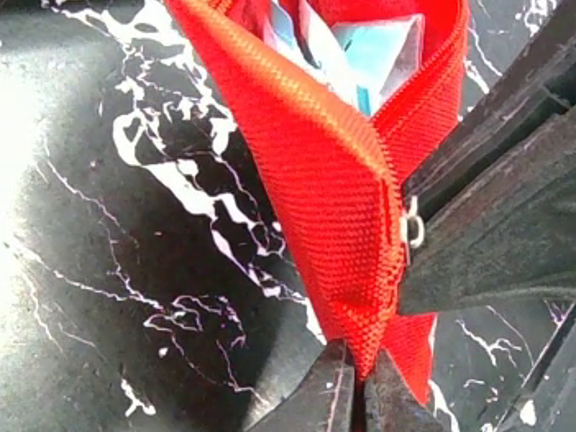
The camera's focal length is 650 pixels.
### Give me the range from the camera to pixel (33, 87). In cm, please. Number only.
24.5

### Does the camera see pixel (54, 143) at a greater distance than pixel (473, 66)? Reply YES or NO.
NO

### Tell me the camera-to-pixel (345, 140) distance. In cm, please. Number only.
11.7

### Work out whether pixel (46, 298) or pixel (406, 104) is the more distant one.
pixel (46, 298)

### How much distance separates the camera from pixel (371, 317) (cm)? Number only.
12.1

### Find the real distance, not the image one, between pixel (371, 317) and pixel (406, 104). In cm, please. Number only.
6.4

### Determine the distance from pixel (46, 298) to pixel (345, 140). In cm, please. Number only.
14.6

